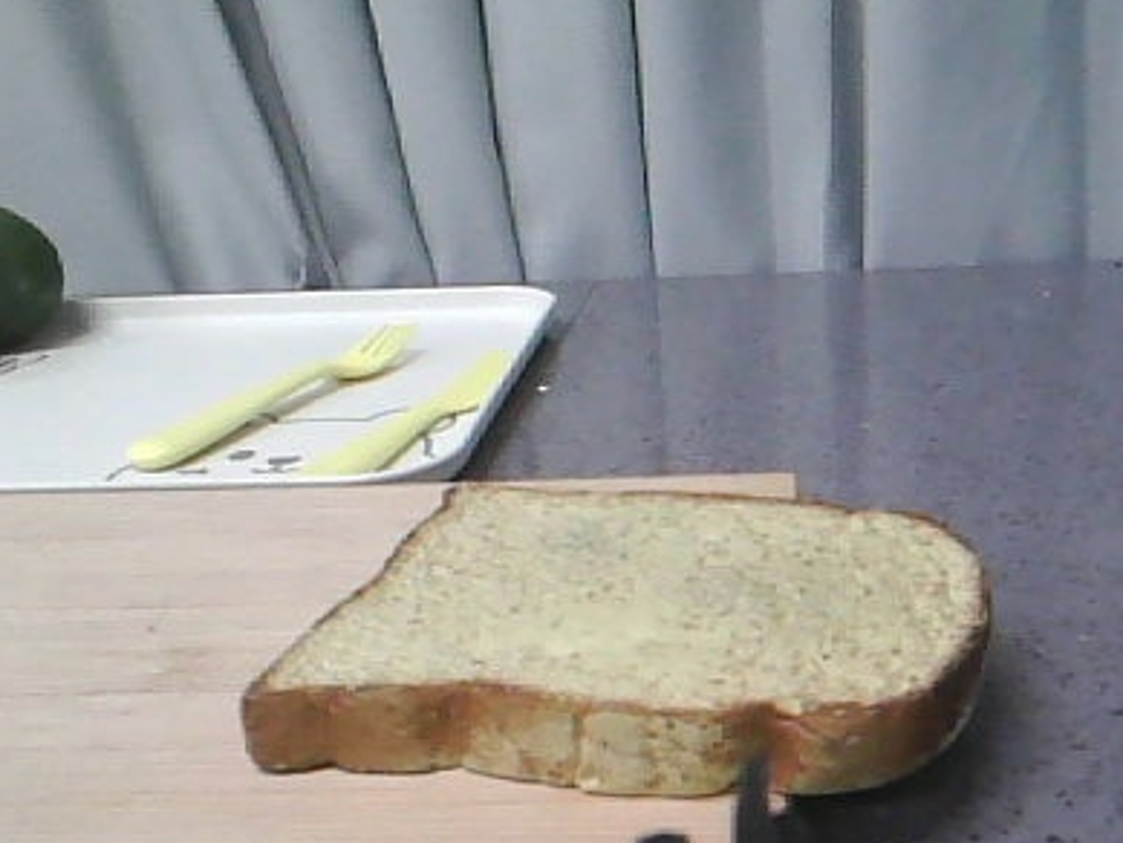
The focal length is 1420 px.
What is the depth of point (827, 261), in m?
0.750
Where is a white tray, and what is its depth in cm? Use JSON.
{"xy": [47, 394], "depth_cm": 60.1}
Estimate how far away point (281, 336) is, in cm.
66.7
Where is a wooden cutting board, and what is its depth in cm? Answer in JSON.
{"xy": [47, 757], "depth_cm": 29.8}
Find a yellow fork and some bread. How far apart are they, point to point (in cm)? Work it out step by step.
Yellow fork: pixel (261, 405), depth ≈ 54.1 cm
Bread: pixel (653, 627), depth ≈ 29.9 cm
Gap in the image plane ≈ 17.2 cm
Depth gap = 54.1 − 29.9 = 24.2 cm
Straight-line distance = √(gap in the image plane² + depth gap²) = √(17.2² + 24.2²) = 29.7 cm
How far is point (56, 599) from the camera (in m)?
0.372
